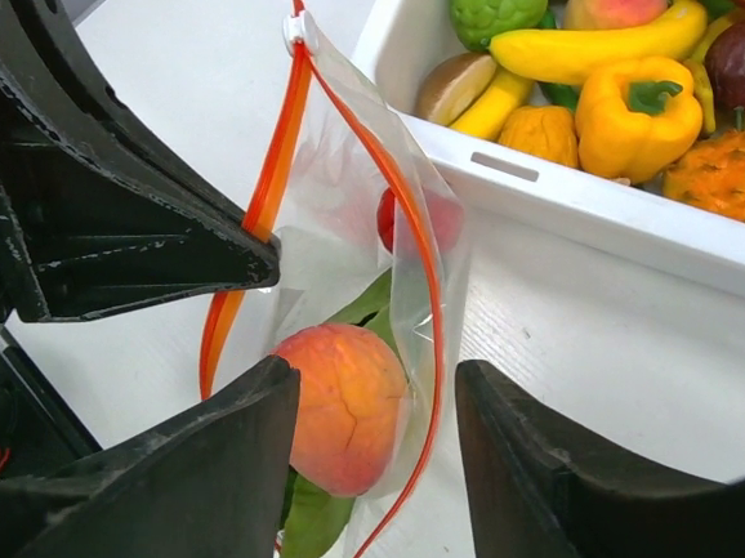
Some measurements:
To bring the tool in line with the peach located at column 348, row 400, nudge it left.
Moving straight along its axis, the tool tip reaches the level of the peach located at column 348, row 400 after 2.5 centimeters.
